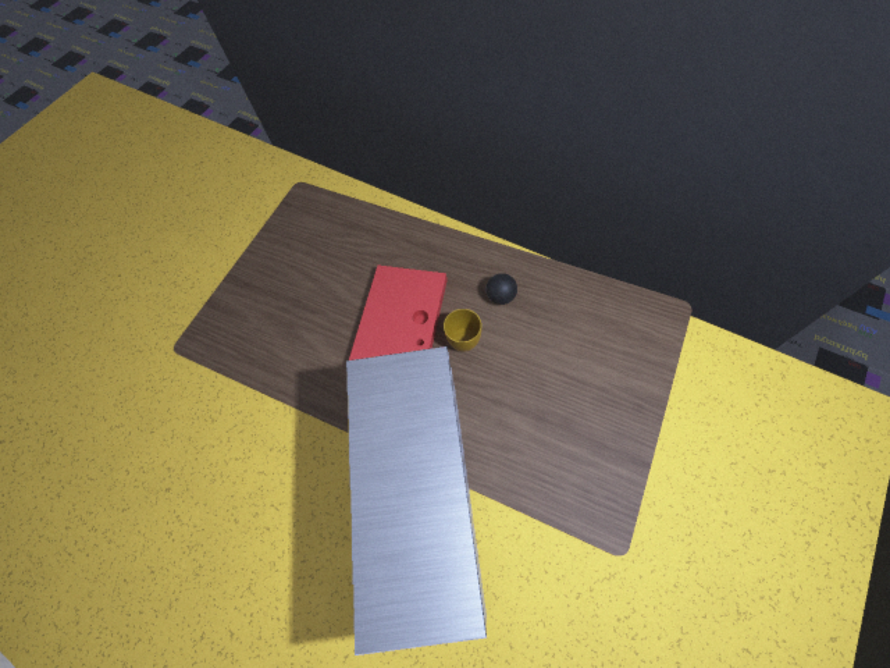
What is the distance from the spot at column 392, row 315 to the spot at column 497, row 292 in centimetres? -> 14.4 cm.
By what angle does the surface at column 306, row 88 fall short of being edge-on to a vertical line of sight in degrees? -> 0 degrees.
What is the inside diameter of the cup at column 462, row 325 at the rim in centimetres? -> 4.5 cm.
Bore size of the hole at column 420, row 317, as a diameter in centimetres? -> 2.2 cm.
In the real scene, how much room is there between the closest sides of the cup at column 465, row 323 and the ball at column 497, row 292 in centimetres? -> 3.9 cm.
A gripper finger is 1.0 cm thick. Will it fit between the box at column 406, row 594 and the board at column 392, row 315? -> Yes.
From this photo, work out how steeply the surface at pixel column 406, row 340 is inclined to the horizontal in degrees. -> 0 degrees.
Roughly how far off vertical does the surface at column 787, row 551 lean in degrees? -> 90 degrees.
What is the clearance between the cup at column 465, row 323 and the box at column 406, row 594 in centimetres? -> 4.8 cm.
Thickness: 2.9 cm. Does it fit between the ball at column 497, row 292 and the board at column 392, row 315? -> Yes.
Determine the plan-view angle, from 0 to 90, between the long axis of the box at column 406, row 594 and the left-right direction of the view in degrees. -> 83 degrees.
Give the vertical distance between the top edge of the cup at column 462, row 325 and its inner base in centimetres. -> 4.2 cm.
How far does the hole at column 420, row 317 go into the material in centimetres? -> 1.4 cm.
